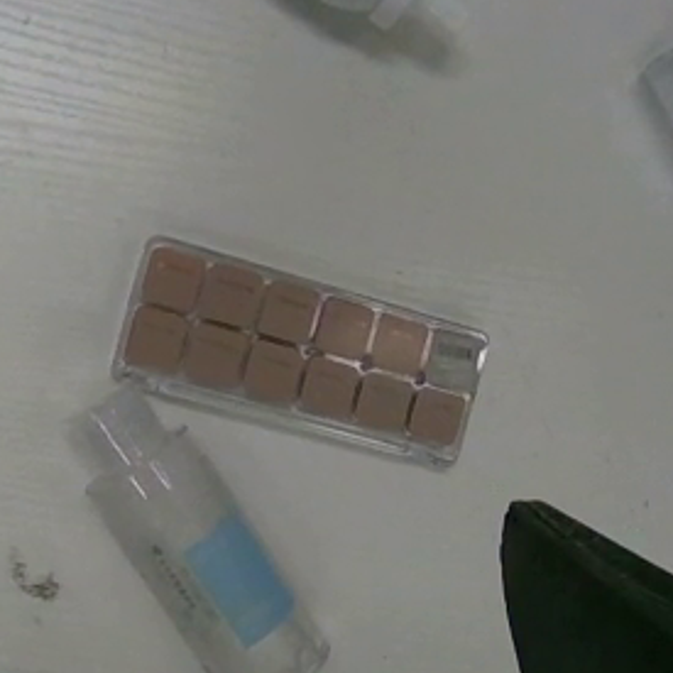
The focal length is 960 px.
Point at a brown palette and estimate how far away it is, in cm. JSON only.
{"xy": [223, 331], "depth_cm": 32.7}
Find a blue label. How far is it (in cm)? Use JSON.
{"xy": [231, 561], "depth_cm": 30.5}
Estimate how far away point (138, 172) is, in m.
0.330
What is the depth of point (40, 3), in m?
0.320
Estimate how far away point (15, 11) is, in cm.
31.9
